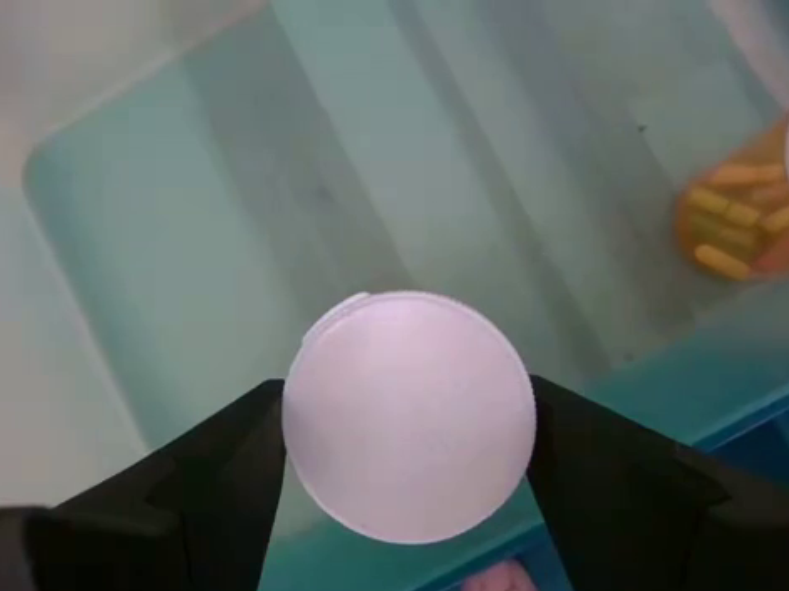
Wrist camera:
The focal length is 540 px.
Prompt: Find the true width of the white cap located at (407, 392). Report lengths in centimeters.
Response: approx. 4 centimeters

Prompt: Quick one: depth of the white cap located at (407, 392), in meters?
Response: approx. 0.09 meters

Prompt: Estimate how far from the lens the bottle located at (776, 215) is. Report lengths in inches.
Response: approx. 5 inches

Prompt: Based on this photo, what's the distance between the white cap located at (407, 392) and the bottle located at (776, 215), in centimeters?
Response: approx. 10 centimeters

